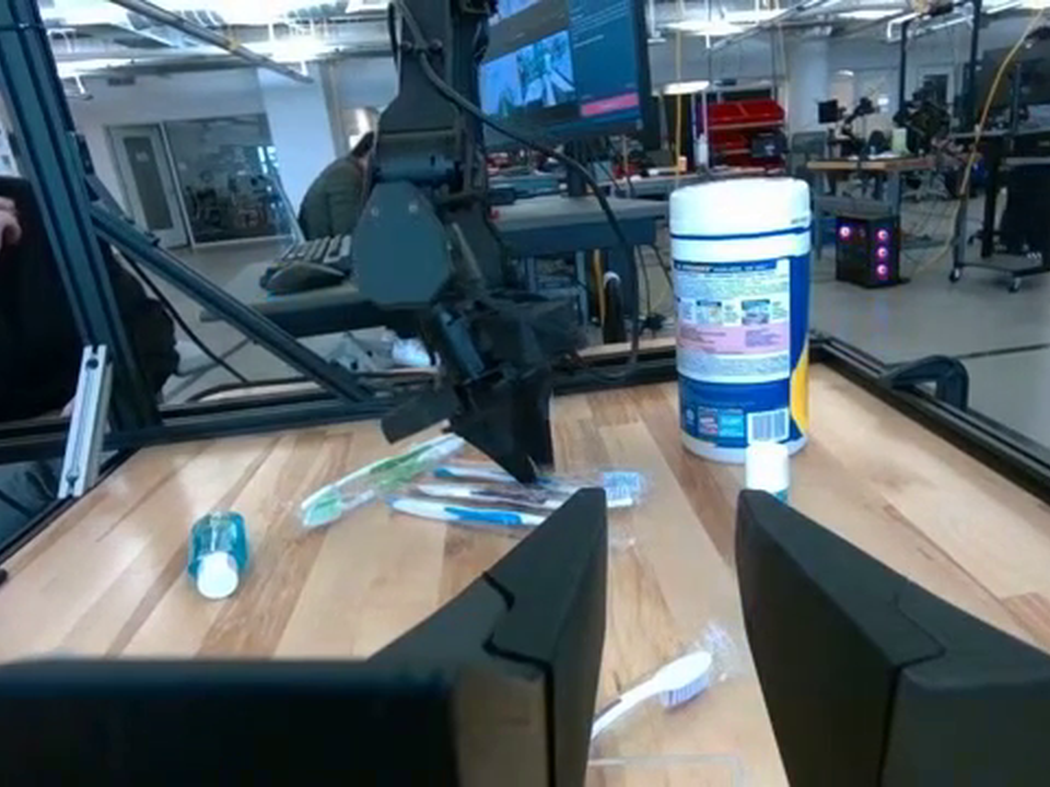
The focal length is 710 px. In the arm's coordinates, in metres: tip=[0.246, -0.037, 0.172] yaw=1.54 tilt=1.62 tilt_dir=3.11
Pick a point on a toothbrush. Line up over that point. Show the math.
Toothbrush: pixel (679, 680)
Spot straight below the gripper: below the picture
Gap right in the picture ≈ 0.011 m
Gap up in the picture ≈ 0.176 m
Picture right, in the arm's axes = (cos(yaw), sin(yaw)) = (cos(1.54), sin(1.54)) = (0.031, 1.000)
Picture up, in the arm's axes = (-sin(yaw), cos(yaw)) = (-1.000, 0.031)
Move = gap right × picture right + gap up × picture up = 0.011 × (0.031, 1.000) + 0.176 × (-1.000, 0.031) = (-0.176, 0.016) m
Goal = tip + move = (0.246, -0.037) + (-0.176, 0.016) = (0.070, -0.021) m
Length of the move = √((-0.176)² + 0.016²) = 0.177 m
Lined up before moving (within 0.02 m)? 0.177 ≥ 0.02, so no
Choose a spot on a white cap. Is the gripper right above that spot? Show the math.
White cap: pixel (217, 569)
Spot straight below the gripper: below the picture
Gap right in the picture ≈ -0.271 m
Gap up in the picture ≈ 0.294 m
Picture right, in the arm's axes = (cos(yaw), sin(yaw)) = (cos(1.54), sin(1.54)) = (0.031, 1.000)
Picture up, in the arm's axes = (-sin(yaw), cos(yaw)) = (-1.000, 0.031)
Move = gap right × picture right + gap up × picture up = -0.271 × (0.031, 1.000) + 0.294 × (-1.000, 0.031) = (-0.302, -0.262) m
Goal = tip + move = (0.246, -0.037) + (-0.302, -0.262) = (-0.056, -0.299) m
Length of the move = √((-0.302)² + (-0.262)²) = 0.400 m
Lined up (within 0.02 m)? 0.400 ≥ 0.02, so no
